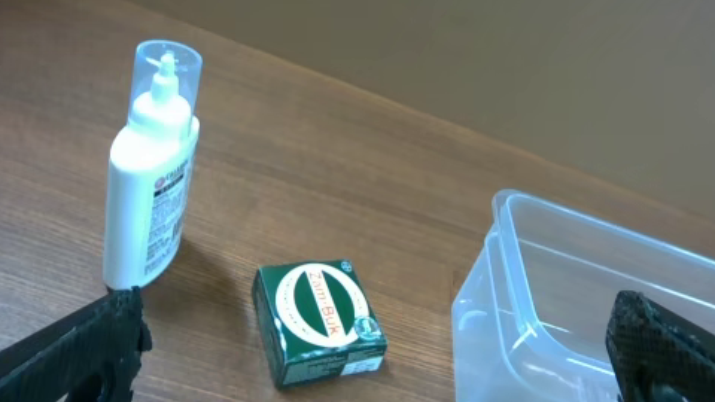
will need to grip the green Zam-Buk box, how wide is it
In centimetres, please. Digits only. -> 6.3
